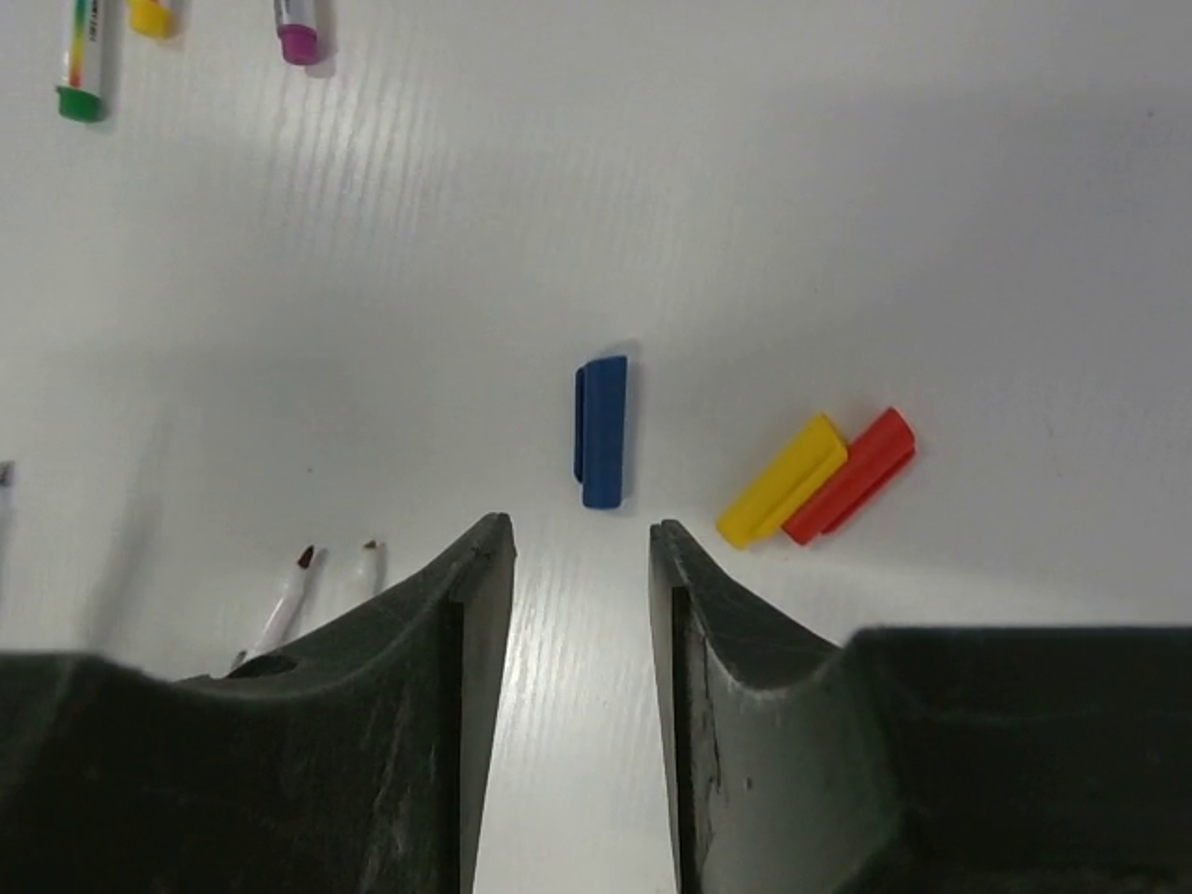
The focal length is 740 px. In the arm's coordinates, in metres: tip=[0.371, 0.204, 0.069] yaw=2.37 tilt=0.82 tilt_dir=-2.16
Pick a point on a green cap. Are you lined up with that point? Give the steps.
Green cap: at (81, 107)
Spot straight below the gripper: (638, 486)
Gap right in the picture ≈ -0.169 m
Gap up in the picture ≈ 0.111 m
Picture right, in the arm's axes = (cos(yaw), sin(yaw)) = (cos(2.37), sin(2.37)) = (-0.717, 0.697)
Picture up, in the arm's axes = (-sin(yaw), cos(yaw)) = (-0.697, -0.717)
Move = gap right * picture right + gap up * picture up = -0.169 * (-0.717, 0.697) + 0.111 * (-0.697, -0.717) = (0.044, -0.197) m
Target = tip + move = (0.371, 0.204) + (0.044, -0.197) = (0.415, 0.007) m
Length of the move = sqrt(0.044^2 + (-0.197)^2) = 0.202 m
Lined up (within 0.02 m)? 0.202 >= 0.02, so no
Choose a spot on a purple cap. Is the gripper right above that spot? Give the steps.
Purple cap: at (300, 41)
Spot straight below the gripper: (638, 486)
Gap right in the picture ≈ -0.096 m
Gap up in the picture ≈ 0.124 m
Picture right, in the arm's axes = (cos(yaw), sin(yaw)) = (cos(2.37), sin(2.37)) = (-0.717, 0.697)
Picture up, in the arm's axes = (-sin(yaw), cos(yaw)) = (-0.697, -0.717)
Move = gap right * picture right + gap up * picture up = -0.096 * (-0.717, 0.697) + 0.124 * (-0.697, -0.717) = (-0.018, -0.156) m
Target = tip + move = (0.371, 0.204) + (-0.018, -0.156) = (0.353, 0.048) m
Length of the move = sqrt((-0.018)^2 + (-0.156)^2) = 0.157 m
Lined up (within 0.02 m)? 0.157 >= 0.02, so no
